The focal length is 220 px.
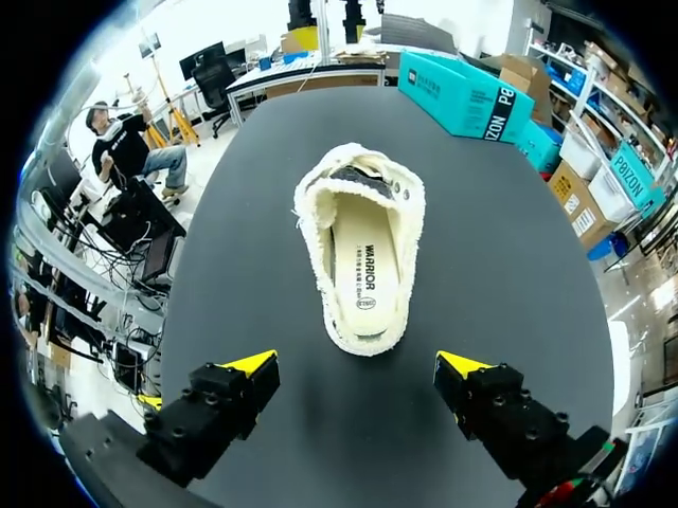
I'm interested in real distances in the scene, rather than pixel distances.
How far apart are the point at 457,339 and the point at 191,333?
30.2 centimetres

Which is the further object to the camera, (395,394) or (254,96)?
(254,96)

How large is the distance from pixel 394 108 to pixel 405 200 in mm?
442

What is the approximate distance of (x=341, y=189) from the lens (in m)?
0.15

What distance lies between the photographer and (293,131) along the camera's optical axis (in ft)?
1.27

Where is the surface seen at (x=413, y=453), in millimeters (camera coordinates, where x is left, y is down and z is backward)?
(-58, 177, -153)

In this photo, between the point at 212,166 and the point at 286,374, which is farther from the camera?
the point at 212,166

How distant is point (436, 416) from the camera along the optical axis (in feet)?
0.56

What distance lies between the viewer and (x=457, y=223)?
273 mm

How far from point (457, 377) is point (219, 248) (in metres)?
0.30

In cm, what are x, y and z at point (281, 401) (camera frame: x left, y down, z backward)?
(6.9, 12.8, -17.9)

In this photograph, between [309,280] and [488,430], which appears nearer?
[488,430]

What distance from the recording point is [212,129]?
2.13 meters

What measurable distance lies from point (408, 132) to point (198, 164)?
93.40 inches

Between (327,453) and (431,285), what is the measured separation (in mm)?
206

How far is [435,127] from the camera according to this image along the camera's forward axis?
0.40 m

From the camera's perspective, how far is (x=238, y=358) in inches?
7.78

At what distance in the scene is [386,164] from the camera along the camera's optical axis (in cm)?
18.1

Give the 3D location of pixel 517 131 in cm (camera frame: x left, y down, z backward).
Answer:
(-41.2, -34.6, -36.2)

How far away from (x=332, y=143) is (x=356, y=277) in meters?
0.29

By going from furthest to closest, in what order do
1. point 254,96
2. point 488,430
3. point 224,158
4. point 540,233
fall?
1. point 254,96
2. point 224,158
3. point 540,233
4. point 488,430

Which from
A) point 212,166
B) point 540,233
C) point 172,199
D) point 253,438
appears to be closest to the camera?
point 253,438

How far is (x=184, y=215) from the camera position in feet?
4.46
